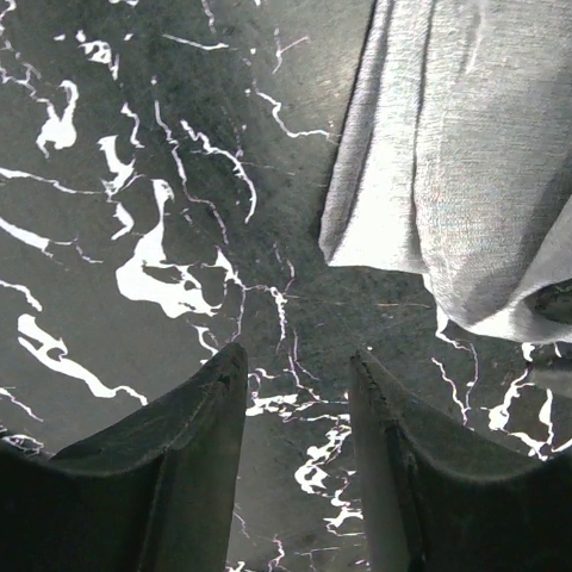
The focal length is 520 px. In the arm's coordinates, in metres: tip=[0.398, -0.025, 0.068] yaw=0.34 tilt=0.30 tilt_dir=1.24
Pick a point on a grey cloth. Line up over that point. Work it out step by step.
Grey cloth: pixel (570, 128)
Going straight down, the gripper lands at: (269, 256)
Offset right in the image ≈ 0.107 m
Offset up in the image ≈ 0.043 m
Image right, in the arm's axes = (cos(yaw), sin(yaw)) = (cos(0.34), sin(0.34)) = (0.943, 0.333)
Image up, in the arm's axes = (-sin(yaw), cos(yaw)) = (-0.333, 0.943)
Move = offset right × image right + offset up × image up = 0.107 × (0.943, 0.333) + 0.043 × (-0.333, 0.943) = (0.087, 0.076) m
Goal = tip + move = (0.398, -0.025) + (0.087, 0.076) = (0.485, 0.051) m
Length of the move = √(0.087² + 0.076²) = 0.116 m
Lined up to begin with (within 0.02 m)? 0.116 ≥ 0.02, so no
